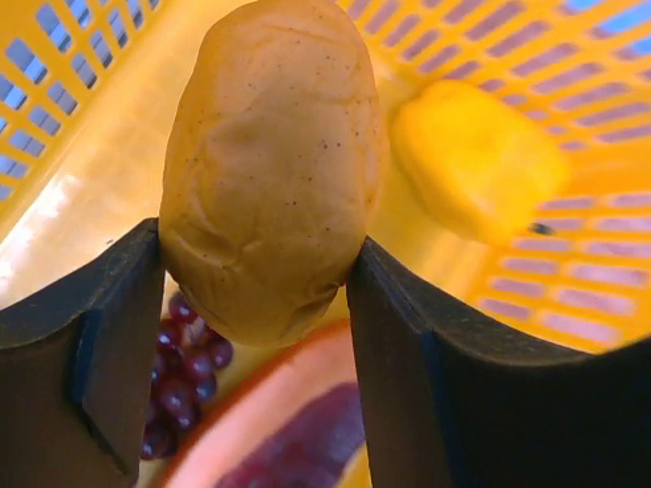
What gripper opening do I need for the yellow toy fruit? Roughly 87 mm.
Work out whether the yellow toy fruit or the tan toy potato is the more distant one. The yellow toy fruit is deeper.
